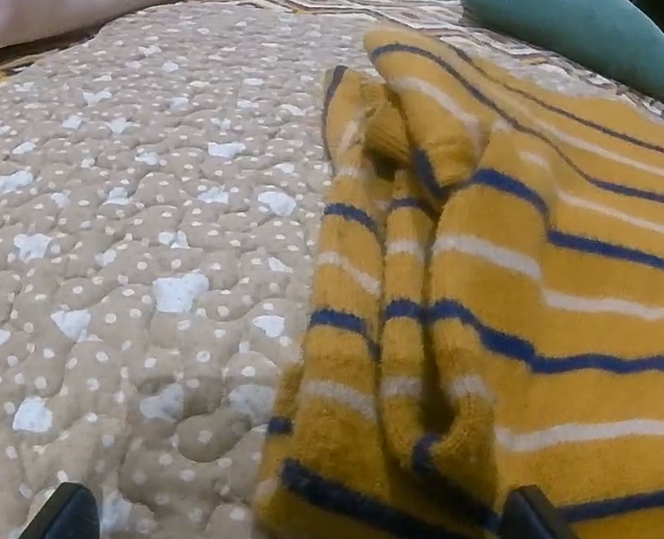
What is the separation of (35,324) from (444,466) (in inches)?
4.54

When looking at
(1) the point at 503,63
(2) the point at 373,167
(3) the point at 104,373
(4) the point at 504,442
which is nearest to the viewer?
(4) the point at 504,442

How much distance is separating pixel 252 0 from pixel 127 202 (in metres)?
0.444

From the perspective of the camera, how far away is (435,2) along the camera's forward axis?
2.437ft

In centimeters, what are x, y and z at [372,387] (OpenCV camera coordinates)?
(0.9, 2.5, 10.4)

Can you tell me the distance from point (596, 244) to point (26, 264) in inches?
7.05

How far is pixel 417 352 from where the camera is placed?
0.342 ft

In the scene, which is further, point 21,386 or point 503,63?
point 503,63

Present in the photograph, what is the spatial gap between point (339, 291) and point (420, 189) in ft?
0.154

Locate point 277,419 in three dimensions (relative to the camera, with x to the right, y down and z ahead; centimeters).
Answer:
(-1.3, 3.6, 11.5)

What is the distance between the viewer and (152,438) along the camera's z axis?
10.8 cm

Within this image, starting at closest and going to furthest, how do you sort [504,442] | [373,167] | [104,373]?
1. [504,442]
2. [104,373]
3. [373,167]

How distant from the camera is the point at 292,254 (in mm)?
168

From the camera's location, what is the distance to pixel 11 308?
5.02 inches

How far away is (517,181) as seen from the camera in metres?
0.127

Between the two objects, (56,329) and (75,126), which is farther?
(75,126)

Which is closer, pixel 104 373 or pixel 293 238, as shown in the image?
pixel 104 373

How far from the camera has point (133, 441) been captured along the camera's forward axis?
0.349 ft

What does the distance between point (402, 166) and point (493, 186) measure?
0.138ft

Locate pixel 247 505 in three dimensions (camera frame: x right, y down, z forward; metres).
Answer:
(-0.018, 0.052, 0.100)

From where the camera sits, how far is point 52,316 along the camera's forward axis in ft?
0.419

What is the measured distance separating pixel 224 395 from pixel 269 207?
0.086 m

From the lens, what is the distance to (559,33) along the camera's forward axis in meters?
0.606
